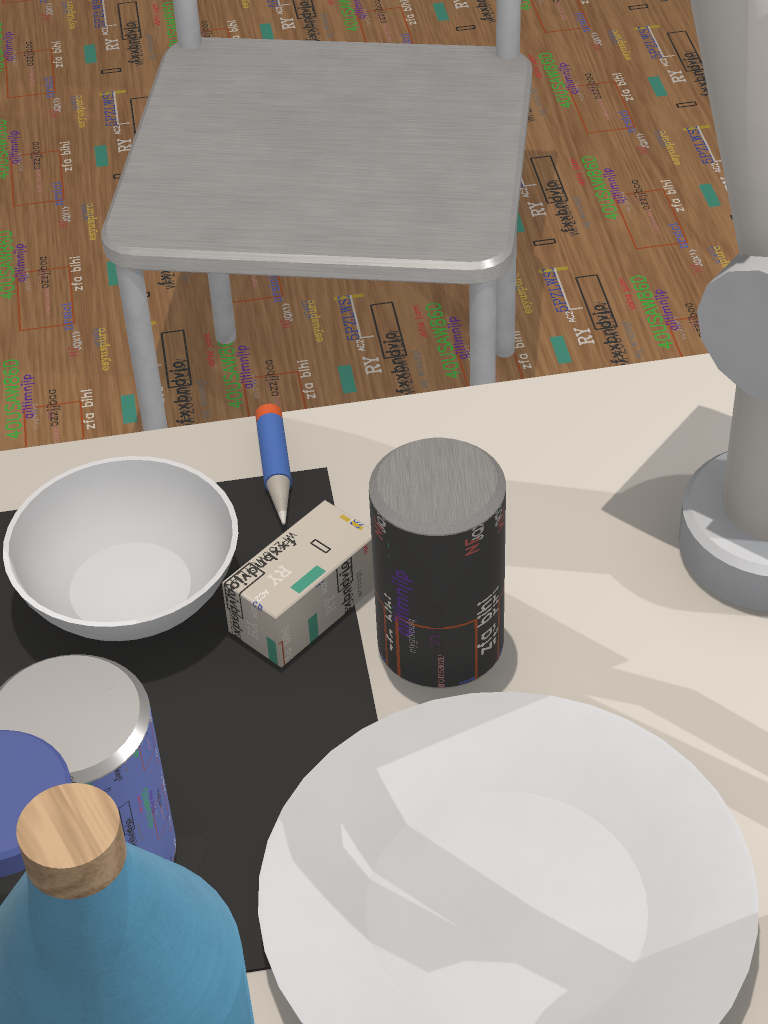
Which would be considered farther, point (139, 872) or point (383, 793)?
point (383, 793)

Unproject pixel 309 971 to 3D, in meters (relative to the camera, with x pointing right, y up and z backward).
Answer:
(-0.033, -0.204, -0.856)

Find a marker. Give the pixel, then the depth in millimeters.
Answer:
[274, 456], 1088 millimeters

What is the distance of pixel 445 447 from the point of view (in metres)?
0.938

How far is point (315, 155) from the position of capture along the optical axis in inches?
83.82

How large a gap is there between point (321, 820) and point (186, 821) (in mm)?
70

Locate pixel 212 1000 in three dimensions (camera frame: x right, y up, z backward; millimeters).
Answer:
(-53, -152, -597)

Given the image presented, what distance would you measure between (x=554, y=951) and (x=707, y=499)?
0.904ft

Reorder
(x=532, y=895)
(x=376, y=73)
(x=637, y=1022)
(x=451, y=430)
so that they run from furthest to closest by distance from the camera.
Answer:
(x=376, y=73) > (x=451, y=430) > (x=532, y=895) > (x=637, y=1022)

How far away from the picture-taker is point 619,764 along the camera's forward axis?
0.931 metres

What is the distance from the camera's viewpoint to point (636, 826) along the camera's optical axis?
91.4cm

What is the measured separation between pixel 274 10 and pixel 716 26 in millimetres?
2487

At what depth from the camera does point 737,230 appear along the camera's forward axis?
0.897 metres

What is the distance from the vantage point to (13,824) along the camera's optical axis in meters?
0.753

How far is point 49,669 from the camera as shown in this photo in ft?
2.824

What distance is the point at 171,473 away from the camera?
3.444 ft

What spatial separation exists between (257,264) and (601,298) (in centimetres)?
77.6

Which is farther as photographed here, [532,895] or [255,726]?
[255,726]

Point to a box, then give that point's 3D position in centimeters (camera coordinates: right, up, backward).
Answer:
(300, 583), at (-4.3, -3.7, -98.7)
